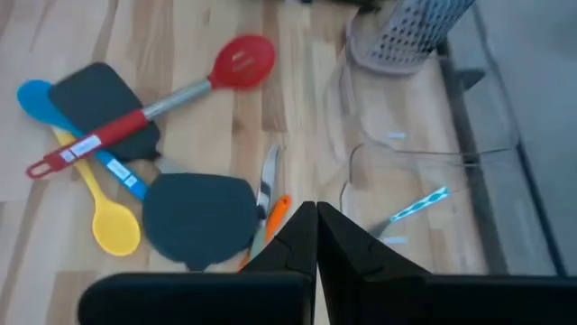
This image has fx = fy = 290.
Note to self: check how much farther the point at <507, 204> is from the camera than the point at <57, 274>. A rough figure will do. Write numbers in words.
One hundred seventy-three millimetres.
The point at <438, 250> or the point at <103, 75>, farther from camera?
The point at <438, 250>.
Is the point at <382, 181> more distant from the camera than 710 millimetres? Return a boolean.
False
